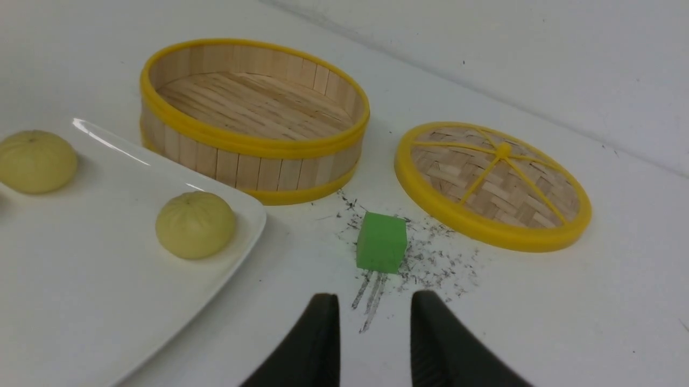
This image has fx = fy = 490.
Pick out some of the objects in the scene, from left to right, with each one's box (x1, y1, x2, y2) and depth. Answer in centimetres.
- white tray: [0, 119, 266, 387]; 32.5 cm
- yellow-green round food: [0, 130, 78, 194]; 36.8 cm
- round bamboo steamer basket: [140, 39, 370, 205]; 50.7 cm
- yellow-green round food: [156, 191, 236, 260]; 34.9 cm
- green block: [356, 212, 407, 274]; 39.0 cm
- woven bamboo steamer lid: [395, 122, 592, 252]; 49.6 cm

